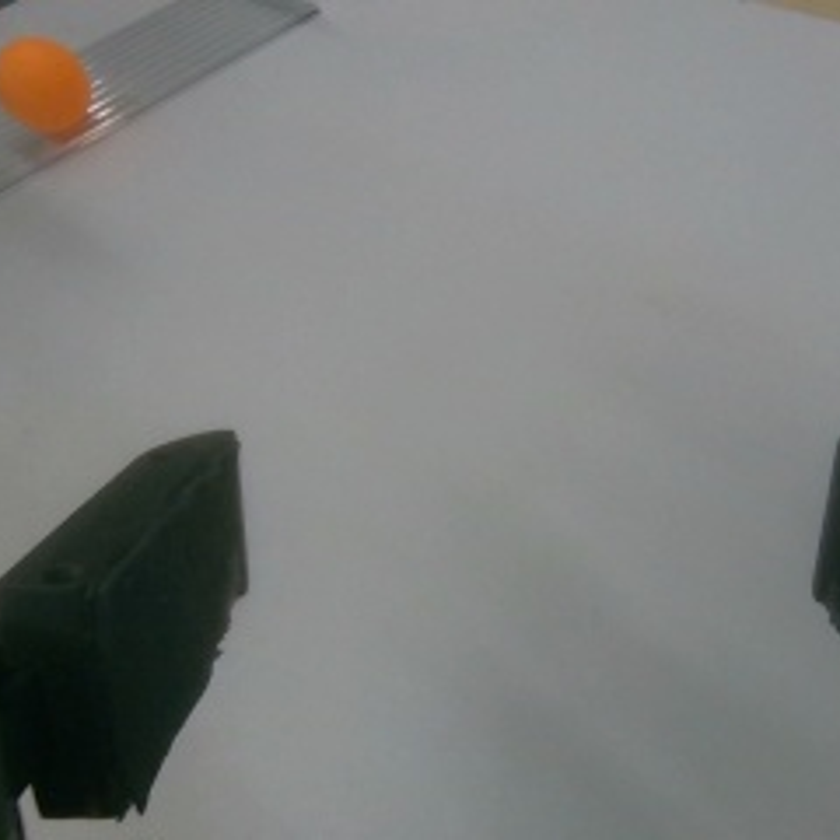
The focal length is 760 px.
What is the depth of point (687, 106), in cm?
31.3
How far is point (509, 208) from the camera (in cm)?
28.7
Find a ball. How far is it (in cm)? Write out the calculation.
Location: (43, 85)
Endpoints: (17, 121), (71, 53)
Size in the image = √((71 - 17)² + (121 - 53)²) = 87 px
True size ≈ 4.0 cm
Depth = focal length · true size / size in the image = 760 · 4.0 / 87 = 34.9 cm
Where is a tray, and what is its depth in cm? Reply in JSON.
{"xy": [166, 50], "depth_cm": 40.2}
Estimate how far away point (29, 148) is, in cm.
35.8
